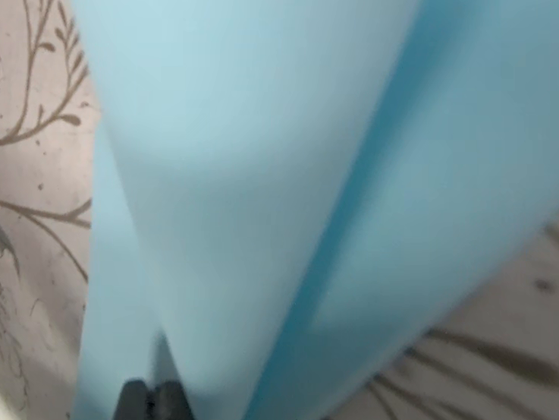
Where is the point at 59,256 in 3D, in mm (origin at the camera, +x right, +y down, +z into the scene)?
(-53, 11, 116)

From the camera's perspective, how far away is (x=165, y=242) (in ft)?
0.292

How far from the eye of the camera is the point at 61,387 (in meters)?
0.129

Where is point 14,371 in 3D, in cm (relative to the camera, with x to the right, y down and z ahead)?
(-7.8, 4.5, 14.5)

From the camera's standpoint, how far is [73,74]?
0.096m

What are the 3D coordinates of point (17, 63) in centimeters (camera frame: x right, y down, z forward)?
(-6.2, -3.2, 10.7)

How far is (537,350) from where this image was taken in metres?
0.064

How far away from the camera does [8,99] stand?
4.46 inches

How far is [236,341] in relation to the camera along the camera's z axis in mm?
85

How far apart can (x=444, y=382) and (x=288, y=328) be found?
0.021 metres

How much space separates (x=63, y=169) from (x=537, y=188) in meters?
0.087

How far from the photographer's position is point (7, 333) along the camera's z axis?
0.142 meters

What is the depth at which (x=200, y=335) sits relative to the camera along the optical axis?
8.9cm

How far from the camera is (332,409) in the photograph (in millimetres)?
82
